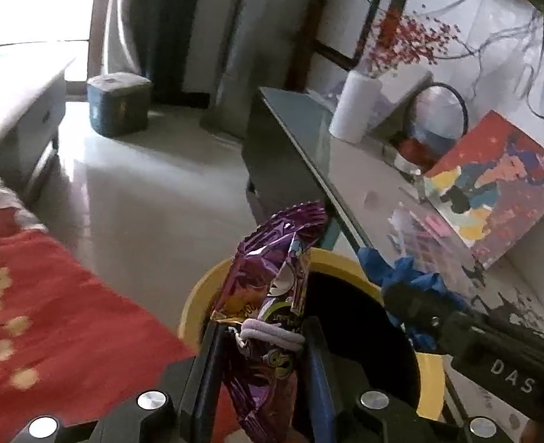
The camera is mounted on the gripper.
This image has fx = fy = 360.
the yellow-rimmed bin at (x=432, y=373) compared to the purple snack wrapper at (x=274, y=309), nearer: purple snack wrapper
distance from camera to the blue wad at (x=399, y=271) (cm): 19.6
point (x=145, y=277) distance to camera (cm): 98.8
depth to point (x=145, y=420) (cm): 6.6
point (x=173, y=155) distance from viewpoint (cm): 154.1
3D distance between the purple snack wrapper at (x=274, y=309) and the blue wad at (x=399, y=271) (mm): 115
